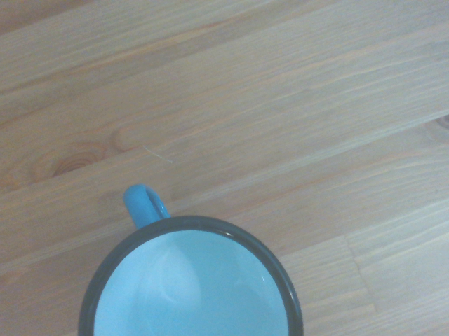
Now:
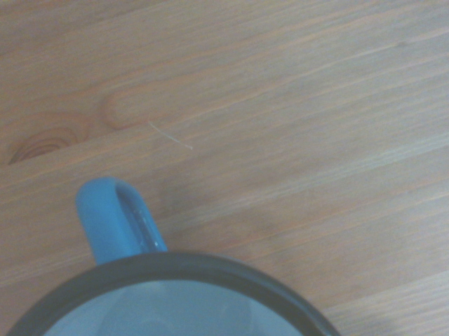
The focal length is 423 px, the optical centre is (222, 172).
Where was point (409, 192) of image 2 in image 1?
[313, 185]
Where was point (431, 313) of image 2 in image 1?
[330, 264]
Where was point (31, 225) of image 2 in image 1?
[68, 216]
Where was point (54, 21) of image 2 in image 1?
[80, 83]
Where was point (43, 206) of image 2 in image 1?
[75, 203]
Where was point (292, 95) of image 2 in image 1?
[236, 125]
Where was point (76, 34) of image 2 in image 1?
[95, 91]
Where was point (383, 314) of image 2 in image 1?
[299, 265]
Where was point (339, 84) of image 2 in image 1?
[266, 117]
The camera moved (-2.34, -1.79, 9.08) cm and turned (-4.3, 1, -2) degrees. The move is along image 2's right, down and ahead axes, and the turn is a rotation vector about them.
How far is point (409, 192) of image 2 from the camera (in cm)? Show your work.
In image 1: (313, 185)
Lens distortion: small
With the camera's turn undone = (313, 185) rotated by (4.3, -1, 2) degrees = (305, 156)
Parallax in x = 305 − 409 = -104 px
Pixels from centre = 305 − 222 = 83 px
Depth = (focal length × move right − pixels from centre × move ahead) / parallax = (423 × (-2.34) − 83 × 9.08) / (-104) = (-989.82 − 753.64) / (-104) = -1743.46 / (-104) = 16.8 cm
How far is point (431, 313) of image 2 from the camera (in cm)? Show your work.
In image 1: (330, 264)
Lens distortion: small
With the camera's turn undone = (330, 264) rotated by (4.3, -1, 2) degrees = (318, 234)
Parallax in x = 318 − 431 = -113 px
Pixels from centre = 318 − 222 = 96 px
Depth = (focal length × move right − pixels from centre × move ahead) / parallax = (423 × (-2.34) − 96 × 9.08) / (-113) = (-989.82 − 871.68) / (-113) = -1861.5 / (-113) = 16.5 cm
